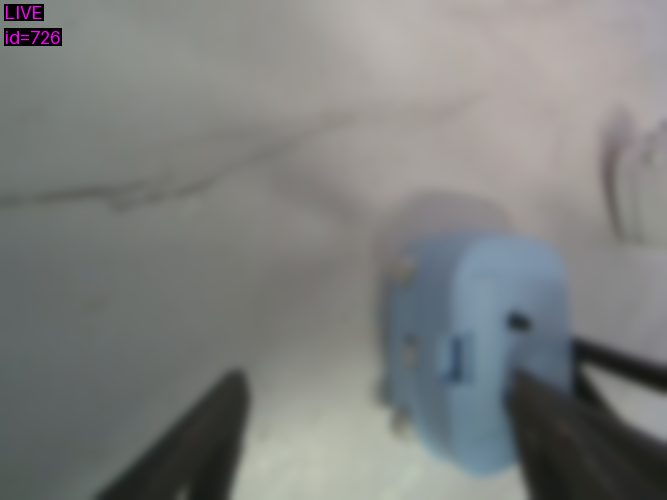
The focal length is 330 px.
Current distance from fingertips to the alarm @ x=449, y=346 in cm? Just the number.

3.8

